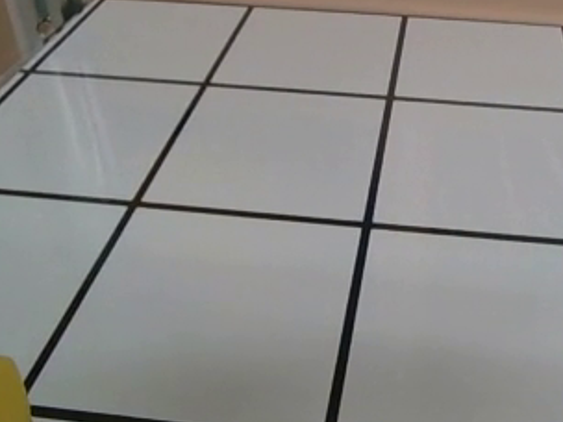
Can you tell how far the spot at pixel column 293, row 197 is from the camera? Looks like 12.6 in.
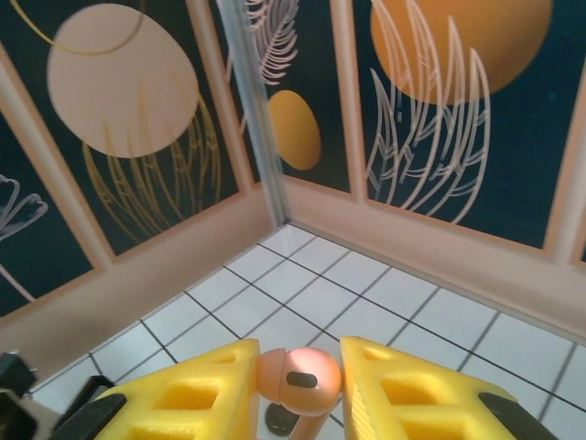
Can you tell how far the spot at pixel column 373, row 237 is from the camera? Looks like 30.0 in.
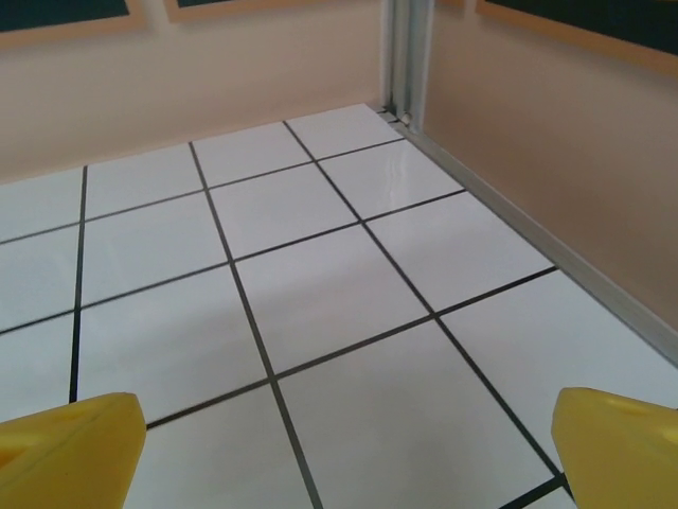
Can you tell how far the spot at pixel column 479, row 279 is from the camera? Looks like 10.5 in.
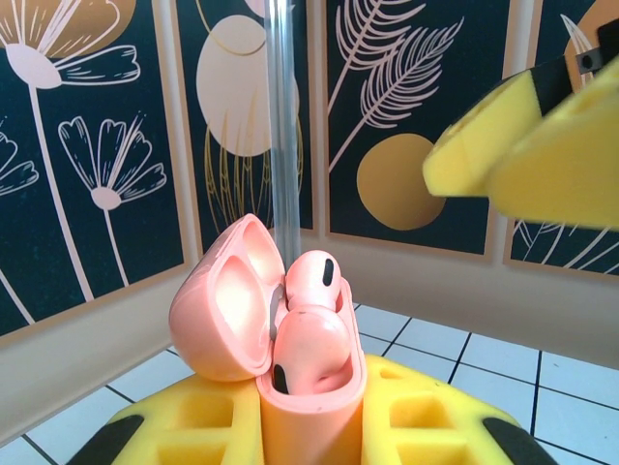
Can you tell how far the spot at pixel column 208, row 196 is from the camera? Looks like 26.8 in.
